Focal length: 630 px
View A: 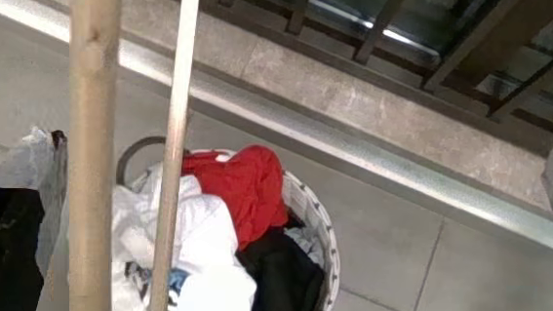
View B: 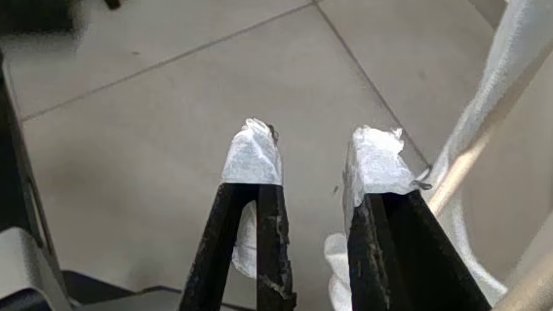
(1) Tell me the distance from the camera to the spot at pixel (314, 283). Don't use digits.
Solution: Ninety-three centimetres
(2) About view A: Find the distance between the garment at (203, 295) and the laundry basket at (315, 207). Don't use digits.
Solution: Twenty-three centimetres
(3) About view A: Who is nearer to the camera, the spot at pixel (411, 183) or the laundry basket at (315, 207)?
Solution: The laundry basket at (315, 207)
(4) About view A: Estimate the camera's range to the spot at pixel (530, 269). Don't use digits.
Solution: One hundred thirty-seven centimetres
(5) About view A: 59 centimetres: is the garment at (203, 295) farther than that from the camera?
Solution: Yes
